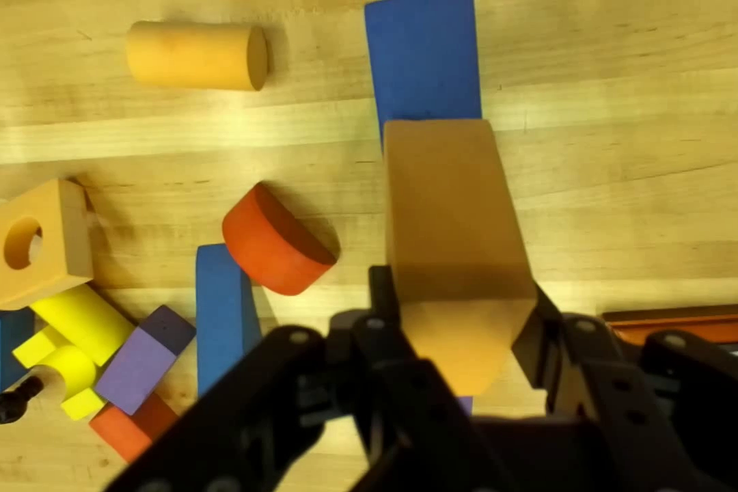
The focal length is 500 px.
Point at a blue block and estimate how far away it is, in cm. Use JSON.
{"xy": [227, 323], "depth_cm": 36.1}
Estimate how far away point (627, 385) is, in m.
0.095
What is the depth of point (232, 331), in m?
0.360
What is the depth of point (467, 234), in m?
0.149
